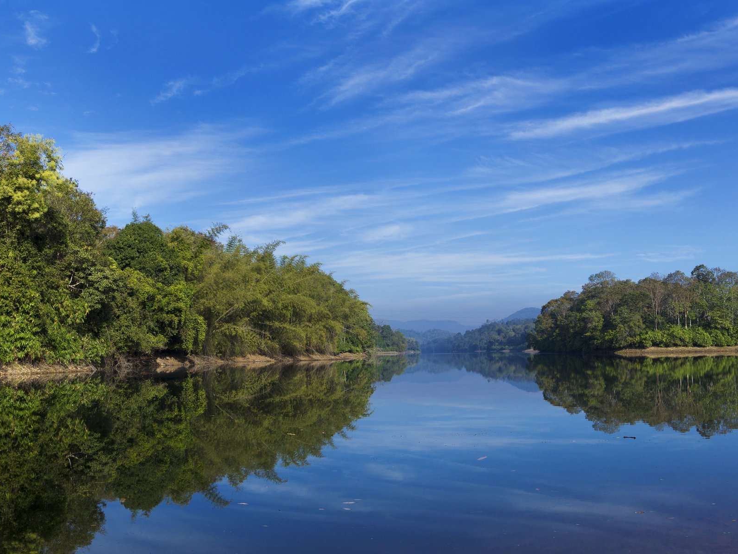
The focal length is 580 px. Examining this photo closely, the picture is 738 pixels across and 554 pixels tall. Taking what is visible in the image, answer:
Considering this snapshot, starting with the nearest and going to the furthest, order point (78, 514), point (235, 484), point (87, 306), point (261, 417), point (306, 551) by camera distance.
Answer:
point (306, 551), point (78, 514), point (235, 484), point (261, 417), point (87, 306)

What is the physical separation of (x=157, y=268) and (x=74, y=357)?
10.4 m

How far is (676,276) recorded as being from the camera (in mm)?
80711

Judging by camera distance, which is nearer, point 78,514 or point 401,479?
point 78,514

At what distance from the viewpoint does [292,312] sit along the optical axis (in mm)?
52120

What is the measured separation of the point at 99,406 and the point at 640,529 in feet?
46.8

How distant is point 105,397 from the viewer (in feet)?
60.4

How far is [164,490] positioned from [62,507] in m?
1.23

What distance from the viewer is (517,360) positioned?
72.3 meters

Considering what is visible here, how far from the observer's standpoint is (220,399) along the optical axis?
60.3 ft

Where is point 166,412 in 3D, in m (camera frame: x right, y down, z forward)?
(-5.37, 3.57, 15.02)

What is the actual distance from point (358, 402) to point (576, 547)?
1325 centimetres

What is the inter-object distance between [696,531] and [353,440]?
6.51 m

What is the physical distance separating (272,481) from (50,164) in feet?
79.6

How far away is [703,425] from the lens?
12.8m

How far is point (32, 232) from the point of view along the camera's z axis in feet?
90.5

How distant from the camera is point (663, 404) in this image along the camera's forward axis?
16946 mm

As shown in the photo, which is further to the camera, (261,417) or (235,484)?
(261,417)

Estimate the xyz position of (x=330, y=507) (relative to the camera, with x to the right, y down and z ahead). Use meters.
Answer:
(-0.46, 2.70, 6.76)

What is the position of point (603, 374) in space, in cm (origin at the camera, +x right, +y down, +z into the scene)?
(1321, 549, 3337)

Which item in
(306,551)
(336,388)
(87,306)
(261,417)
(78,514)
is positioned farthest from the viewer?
(87,306)

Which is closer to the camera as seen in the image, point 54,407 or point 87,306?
point 54,407

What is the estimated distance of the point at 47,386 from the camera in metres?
22.1
